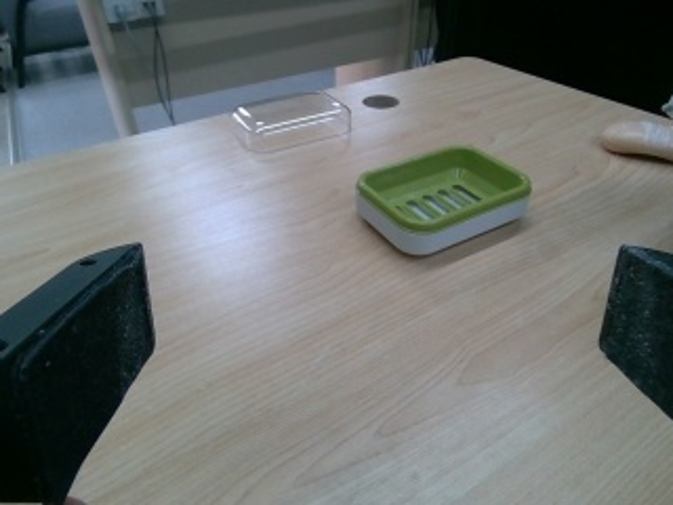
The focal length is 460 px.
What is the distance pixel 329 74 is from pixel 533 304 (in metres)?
1.355

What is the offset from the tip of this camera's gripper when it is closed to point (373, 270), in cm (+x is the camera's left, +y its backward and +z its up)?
(-2.0, -23.6, -0.7)

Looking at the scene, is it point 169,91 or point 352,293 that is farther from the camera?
point 169,91

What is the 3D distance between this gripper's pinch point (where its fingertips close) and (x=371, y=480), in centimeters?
15.4

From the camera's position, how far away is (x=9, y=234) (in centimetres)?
39.7

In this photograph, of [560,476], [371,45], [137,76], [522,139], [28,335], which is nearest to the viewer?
[28,335]

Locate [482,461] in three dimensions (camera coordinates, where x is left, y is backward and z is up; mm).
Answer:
(-74, -231, -106)

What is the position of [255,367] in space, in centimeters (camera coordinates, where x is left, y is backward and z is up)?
(5.0, -28.0, -7.1)

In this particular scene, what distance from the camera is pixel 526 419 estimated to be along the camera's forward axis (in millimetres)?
248

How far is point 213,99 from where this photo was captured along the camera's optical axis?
1.408m

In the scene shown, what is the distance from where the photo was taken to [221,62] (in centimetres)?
131.9

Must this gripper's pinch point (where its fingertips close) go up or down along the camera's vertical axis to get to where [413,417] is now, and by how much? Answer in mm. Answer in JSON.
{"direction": "down", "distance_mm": 84}

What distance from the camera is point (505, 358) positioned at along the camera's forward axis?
28.1 centimetres

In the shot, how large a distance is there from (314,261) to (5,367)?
11.97 inches

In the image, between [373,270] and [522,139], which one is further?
[522,139]

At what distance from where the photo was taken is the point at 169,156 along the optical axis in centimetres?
51.2

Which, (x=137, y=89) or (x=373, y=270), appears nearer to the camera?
(x=373, y=270)

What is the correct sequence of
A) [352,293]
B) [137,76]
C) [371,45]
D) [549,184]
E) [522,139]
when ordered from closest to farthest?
[352,293] < [549,184] < [522,139] < [137,76] < [371,45]

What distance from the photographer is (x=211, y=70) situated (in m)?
1.322

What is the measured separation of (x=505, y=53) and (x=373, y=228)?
3.401 feet

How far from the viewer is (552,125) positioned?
553 mm

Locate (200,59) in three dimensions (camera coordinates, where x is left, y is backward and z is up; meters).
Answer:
(0.391, -1.297, 0.555)

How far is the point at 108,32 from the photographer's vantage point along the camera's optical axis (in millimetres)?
1182

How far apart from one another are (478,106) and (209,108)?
1.036 metres

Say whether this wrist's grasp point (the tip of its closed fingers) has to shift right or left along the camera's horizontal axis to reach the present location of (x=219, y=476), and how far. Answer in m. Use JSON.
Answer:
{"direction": "left", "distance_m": 0.067}

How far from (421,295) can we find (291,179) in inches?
7.93
